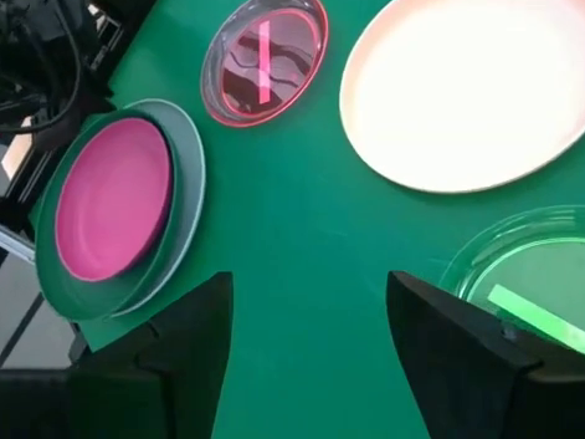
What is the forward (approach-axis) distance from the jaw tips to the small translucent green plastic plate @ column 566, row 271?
The forward offset of the small translucent green plastic plate @ column 566, row 271 from the gripper's fingertips along the tool axis is 4.8 inches.
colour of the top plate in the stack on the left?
bright pink
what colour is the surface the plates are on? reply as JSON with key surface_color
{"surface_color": "green"}
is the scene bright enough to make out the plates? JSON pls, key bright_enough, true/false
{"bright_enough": true}
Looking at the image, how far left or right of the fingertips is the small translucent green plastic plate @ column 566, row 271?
The left/right displacement of the small translucent green plastic plate @ column 566, row 271 relative to the tool tip is 6.7 inches to the right.
